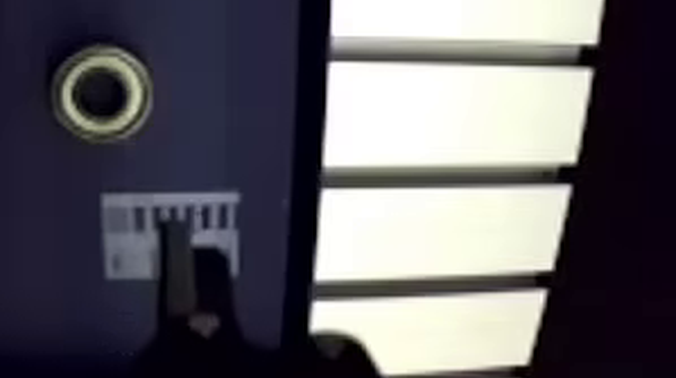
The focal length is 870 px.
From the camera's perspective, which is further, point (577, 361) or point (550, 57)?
point (577, 361)

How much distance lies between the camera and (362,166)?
1.079 ft

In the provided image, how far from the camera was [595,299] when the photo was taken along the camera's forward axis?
63.48 inches

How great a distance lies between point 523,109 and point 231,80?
0.116m

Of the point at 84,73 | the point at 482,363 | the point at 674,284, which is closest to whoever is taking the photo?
the point at 84,73

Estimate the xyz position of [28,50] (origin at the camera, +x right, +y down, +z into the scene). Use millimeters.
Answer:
(-104, -47, 277)

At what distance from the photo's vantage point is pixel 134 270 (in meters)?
0.319

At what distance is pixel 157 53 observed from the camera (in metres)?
0.287

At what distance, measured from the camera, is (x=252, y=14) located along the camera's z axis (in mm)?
288

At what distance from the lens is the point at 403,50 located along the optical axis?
1.041ft

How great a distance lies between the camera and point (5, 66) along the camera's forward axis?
277 mm

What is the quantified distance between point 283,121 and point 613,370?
1.583 m

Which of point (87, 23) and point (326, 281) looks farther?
point (326, 281)

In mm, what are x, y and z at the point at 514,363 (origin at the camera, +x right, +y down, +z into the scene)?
(83, 79, 389)

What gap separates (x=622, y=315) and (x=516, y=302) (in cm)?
138.8

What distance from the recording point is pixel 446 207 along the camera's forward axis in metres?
0.345

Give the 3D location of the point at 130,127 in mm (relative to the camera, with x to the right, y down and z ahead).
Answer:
(-69, -20, 284)

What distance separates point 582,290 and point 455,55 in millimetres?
1356

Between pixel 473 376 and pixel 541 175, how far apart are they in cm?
10.0

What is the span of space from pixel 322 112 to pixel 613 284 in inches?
56.93

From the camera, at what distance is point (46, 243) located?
12.10 inches

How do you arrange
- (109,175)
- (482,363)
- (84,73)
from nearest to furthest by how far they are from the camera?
(84,73)
(109,175)
(482,363)
